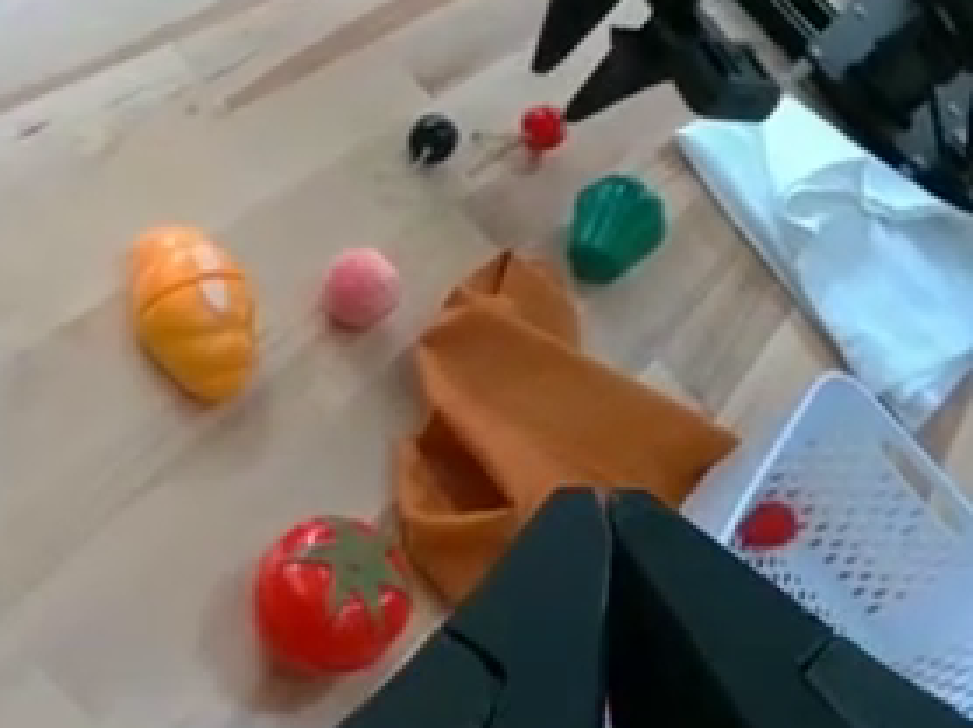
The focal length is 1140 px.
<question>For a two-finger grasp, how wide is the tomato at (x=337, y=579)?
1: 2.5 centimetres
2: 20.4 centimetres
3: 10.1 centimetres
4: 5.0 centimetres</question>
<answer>4</answer>
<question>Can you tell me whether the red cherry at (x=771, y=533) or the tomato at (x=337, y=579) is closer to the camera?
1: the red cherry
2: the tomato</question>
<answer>2</answer>
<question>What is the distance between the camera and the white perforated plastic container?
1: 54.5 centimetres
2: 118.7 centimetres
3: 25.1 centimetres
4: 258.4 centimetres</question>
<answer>1</answer>
